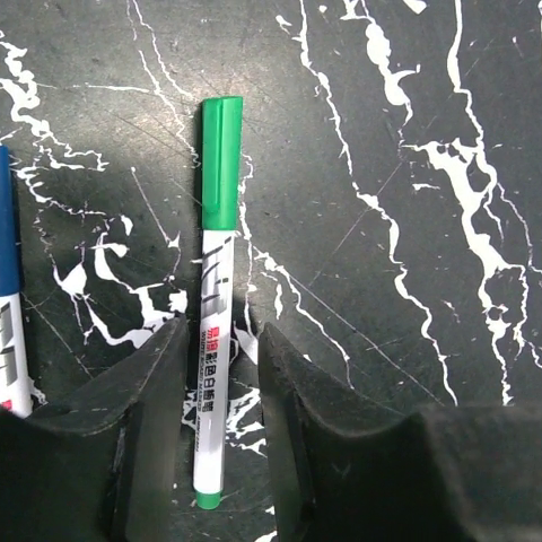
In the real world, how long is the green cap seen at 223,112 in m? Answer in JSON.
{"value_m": 0.04}
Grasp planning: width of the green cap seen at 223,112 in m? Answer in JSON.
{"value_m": 0.01}
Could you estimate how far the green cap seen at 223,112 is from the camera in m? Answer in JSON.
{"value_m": 0.13}
